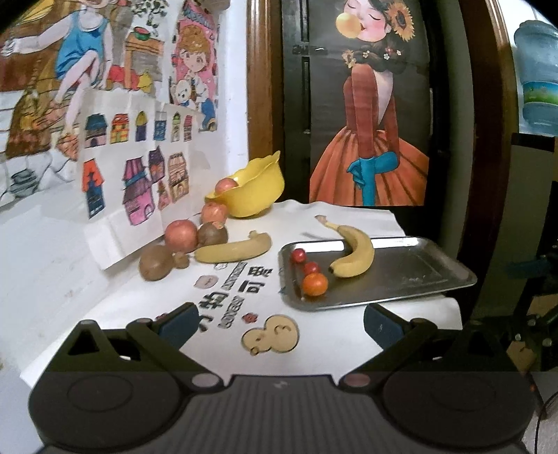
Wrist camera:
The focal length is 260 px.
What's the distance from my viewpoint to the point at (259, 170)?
28.8 in
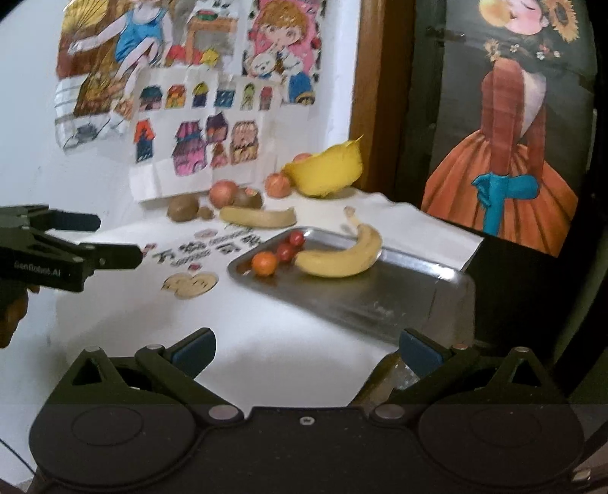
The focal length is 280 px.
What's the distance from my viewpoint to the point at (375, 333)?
10.8 in
